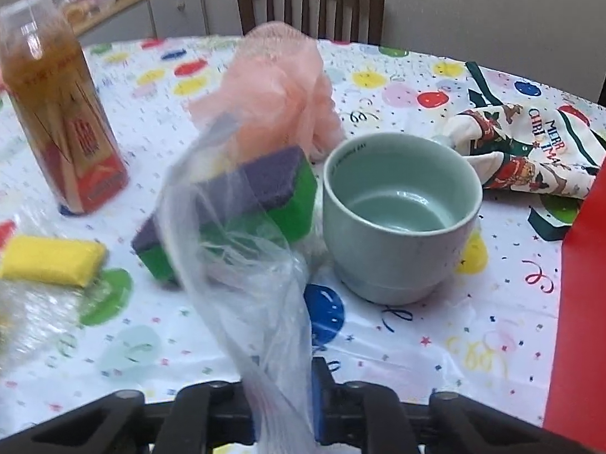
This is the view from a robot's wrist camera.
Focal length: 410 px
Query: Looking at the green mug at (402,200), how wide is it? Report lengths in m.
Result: Approx. 0.075 metres.
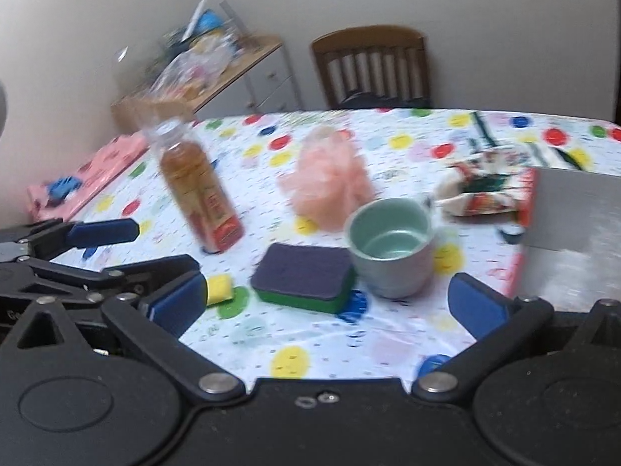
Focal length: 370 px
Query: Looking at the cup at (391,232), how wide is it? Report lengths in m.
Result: Approx. 0.073 metres.
